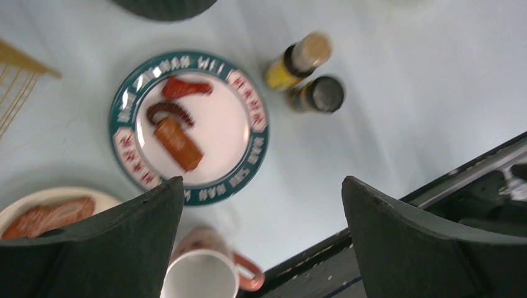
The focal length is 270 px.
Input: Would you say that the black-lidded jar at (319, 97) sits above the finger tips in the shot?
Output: yes
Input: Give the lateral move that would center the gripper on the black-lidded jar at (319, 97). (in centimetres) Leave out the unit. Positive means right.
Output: +5.9
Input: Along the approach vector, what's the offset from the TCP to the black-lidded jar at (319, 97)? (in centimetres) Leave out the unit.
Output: 14.3
